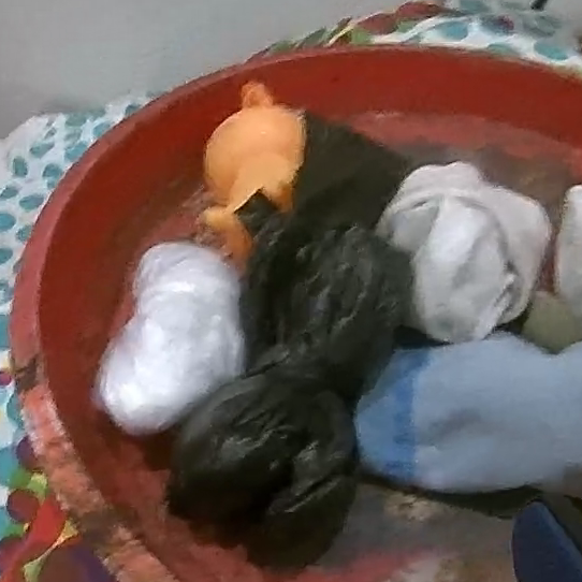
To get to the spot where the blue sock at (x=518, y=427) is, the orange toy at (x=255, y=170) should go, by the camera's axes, 70 millimetres right, 83 millimetres down and 69 millimetres back.
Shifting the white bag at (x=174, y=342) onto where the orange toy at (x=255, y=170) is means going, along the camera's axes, 25 millimetres right, 60 millimetres up and 48 millimetres forward.
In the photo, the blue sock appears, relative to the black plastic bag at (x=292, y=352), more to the right.
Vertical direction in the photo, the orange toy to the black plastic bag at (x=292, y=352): down.
